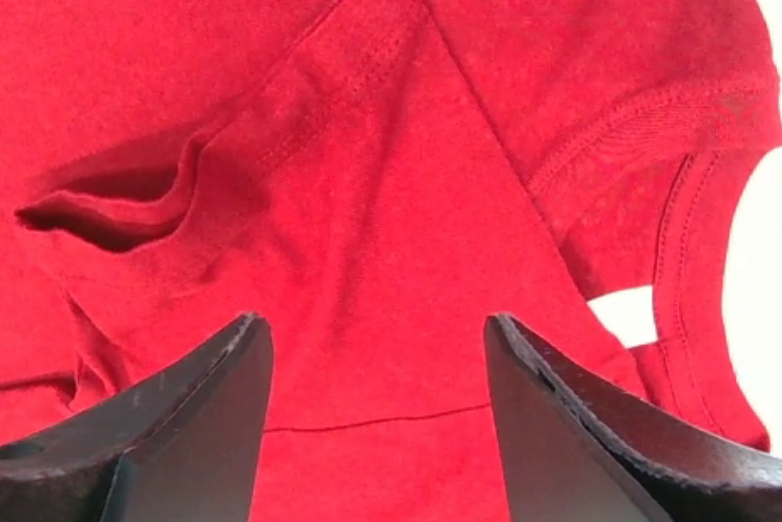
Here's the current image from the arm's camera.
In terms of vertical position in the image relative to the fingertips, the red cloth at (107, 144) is further up.
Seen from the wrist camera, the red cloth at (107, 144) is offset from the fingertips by 0.092 meters to the left.
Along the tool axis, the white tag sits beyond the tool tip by 0.064 meters.
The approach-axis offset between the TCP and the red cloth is 0.088 meters.
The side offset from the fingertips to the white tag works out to 0.096 meters to the right.
